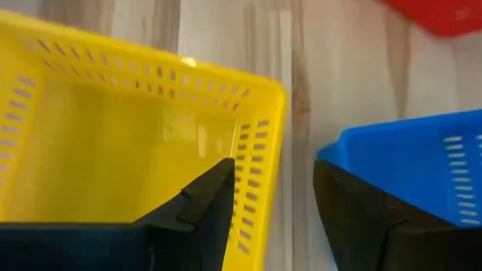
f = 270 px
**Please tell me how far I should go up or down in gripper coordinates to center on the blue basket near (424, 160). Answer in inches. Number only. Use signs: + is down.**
2.2

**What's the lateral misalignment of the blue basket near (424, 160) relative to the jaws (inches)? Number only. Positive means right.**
5.6

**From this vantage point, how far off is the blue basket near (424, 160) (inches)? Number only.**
9.4

